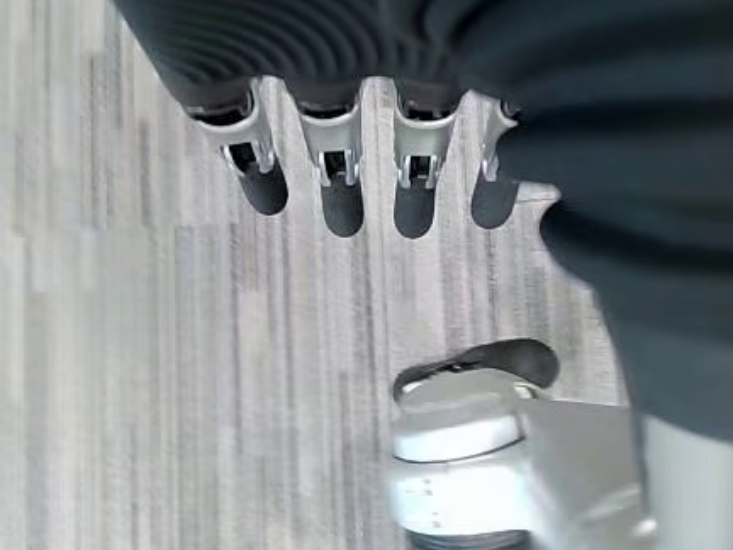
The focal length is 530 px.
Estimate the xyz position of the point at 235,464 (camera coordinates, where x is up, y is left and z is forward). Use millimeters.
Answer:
(-220, 152, 614)

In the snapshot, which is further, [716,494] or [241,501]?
[241,501]

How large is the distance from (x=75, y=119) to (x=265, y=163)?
2.035ft

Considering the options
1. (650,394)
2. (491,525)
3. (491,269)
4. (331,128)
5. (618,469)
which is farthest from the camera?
(491,269)

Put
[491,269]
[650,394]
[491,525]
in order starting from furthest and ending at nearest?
[491,269]
[491,525]
[650,394]

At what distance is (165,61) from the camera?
97 millimetres

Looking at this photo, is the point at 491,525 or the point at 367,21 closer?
the point at 367,21

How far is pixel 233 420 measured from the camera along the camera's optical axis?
2.025 feet

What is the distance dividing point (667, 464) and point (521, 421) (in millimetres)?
183

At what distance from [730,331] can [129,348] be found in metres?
0.673

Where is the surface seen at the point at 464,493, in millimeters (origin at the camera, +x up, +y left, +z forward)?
(-107, -48, 254)

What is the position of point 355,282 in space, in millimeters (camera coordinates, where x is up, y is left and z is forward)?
(-9, 12, 601)

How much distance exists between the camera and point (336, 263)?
1.989 feet

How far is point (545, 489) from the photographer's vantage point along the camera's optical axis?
0.718 ft

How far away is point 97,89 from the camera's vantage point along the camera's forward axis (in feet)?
2.198

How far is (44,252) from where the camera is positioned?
669 mm

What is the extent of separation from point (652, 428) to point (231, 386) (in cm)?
58.6

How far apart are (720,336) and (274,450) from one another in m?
0.598

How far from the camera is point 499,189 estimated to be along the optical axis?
159 millimetres

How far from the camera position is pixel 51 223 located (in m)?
0.670

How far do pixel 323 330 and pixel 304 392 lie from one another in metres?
0.075

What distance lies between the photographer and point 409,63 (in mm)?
85

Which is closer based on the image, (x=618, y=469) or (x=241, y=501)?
(x=618, y=469)
